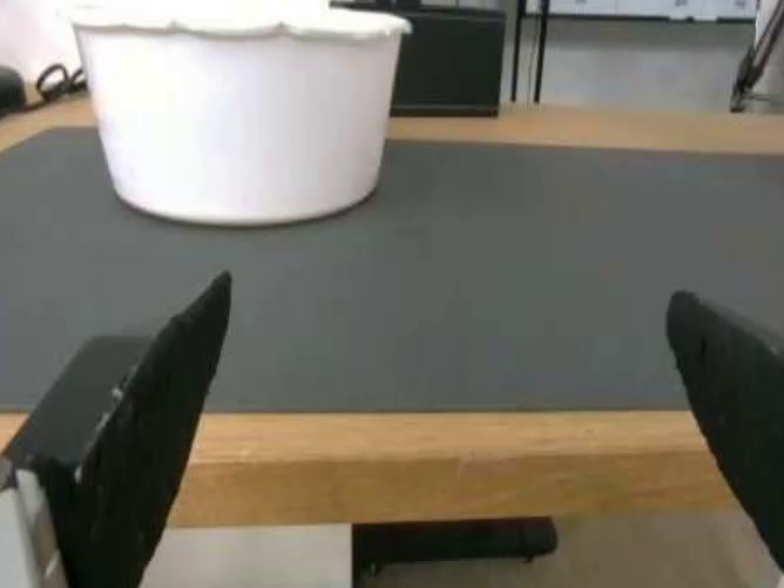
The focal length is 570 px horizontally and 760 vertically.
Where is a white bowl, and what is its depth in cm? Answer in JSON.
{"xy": [249, 117], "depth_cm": 34.0}
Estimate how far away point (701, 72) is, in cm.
301.8
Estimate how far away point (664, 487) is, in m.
0.23
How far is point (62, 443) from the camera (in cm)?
8.1
